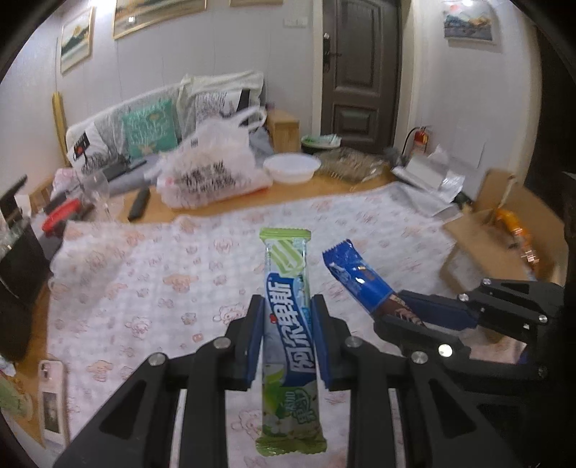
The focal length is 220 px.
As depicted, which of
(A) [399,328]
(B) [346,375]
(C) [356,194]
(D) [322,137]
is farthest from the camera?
(D) [322,137]

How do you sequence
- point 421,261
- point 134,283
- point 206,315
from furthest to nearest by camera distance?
point 421,261
point 134,283
point 206,315

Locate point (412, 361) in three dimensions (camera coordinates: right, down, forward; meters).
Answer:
(0.047, 0.044, 0.064)

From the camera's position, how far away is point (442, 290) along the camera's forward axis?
26.7 centimetres

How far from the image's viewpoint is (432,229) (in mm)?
382

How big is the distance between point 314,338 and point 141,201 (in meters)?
0.554

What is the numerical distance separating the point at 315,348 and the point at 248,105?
1.577 meters

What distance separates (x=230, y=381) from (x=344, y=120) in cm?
225.2

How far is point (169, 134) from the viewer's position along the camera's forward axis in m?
1.224

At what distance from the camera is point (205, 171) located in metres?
0.376

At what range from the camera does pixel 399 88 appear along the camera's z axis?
5.317 feet

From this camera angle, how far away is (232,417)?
0.513 ft

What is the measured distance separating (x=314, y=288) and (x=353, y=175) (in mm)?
345

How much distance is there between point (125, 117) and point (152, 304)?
1.616 m

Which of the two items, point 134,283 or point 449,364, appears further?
point 134,283

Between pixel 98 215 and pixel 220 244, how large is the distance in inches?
13.60

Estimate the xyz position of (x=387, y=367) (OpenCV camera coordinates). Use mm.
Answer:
(37, 45, 66)

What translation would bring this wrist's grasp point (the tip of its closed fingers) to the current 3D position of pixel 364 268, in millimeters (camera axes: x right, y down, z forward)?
(53, -18, 13)

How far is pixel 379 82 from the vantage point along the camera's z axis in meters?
1.599

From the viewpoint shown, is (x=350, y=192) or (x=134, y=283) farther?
(x=350, y=192)

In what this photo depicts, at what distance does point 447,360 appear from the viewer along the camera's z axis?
0.075 meters

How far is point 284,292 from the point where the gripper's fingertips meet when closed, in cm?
1.0

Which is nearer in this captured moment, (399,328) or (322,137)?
(399,328)

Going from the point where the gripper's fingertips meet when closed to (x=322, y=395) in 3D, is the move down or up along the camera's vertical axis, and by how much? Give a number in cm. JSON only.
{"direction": "down", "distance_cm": 11.3}

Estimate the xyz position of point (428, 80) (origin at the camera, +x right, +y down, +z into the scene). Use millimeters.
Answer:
(1358, -1570, 1333)

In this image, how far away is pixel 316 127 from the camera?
165.8 centimetres

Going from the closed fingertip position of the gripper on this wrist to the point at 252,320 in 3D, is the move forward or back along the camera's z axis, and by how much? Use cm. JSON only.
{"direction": "back", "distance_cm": 3.2}
